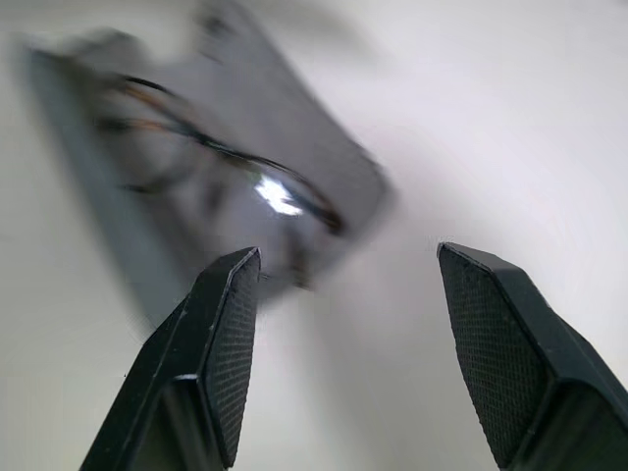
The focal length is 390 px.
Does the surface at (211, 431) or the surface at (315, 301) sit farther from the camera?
The surface at (315, 301)
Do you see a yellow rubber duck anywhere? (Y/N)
N
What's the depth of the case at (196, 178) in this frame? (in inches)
7.5 inches
